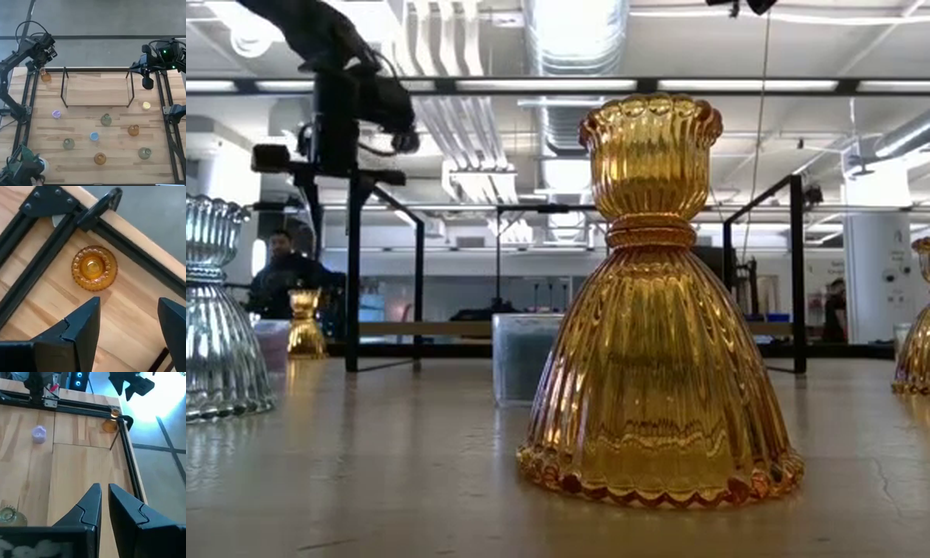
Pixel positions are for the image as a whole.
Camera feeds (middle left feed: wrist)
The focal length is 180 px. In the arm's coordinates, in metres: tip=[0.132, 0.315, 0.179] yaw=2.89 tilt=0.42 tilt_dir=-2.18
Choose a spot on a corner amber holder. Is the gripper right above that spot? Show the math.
Corner amber holder: pixel (94, 267)
Spot straight below the gripper: (103, 291)
Gap right in the picture: about -0.016 m
Gap up in the picture: about 0.036 m
Picture right, in the arm's axes = (cos(yaw), sin(yaw)) = (cos(2.89), sin(2.89)) = (-0.969, 0.249)
Picture up, in the arm's axes = (-sin(yaw), cos(yaw)) = (-0.249, -0.969)
Move = gap right * picture right + gap up * picture up = -0.016 * (-0.969, 0.249) + 0.036 * (-0.249, -0.969) = (0.007, -0.039) m
New position = tip + move = (0.132, 0.315) + (0.007, -0.039) = (0.139, 0.276) m
Length of the move = sqrt(0.007^2 + (-0.039)^2) = 0.040 m
Lined up (within 0.02 m)? 0.040 >= 0.02, so no
